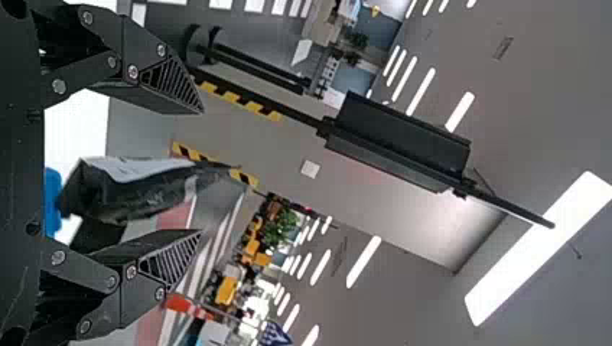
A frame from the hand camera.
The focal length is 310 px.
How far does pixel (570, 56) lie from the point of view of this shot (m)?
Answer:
That's 2.451 meters.
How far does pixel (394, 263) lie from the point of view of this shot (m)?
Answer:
That's 3.928 meters.
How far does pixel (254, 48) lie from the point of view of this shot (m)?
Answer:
That's 3.638 meters.
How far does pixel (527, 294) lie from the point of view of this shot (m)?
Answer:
That's 1.886 meters.
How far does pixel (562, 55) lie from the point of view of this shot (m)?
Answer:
That's 2.564 meters.
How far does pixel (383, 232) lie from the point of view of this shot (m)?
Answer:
That's 2.604 meters.
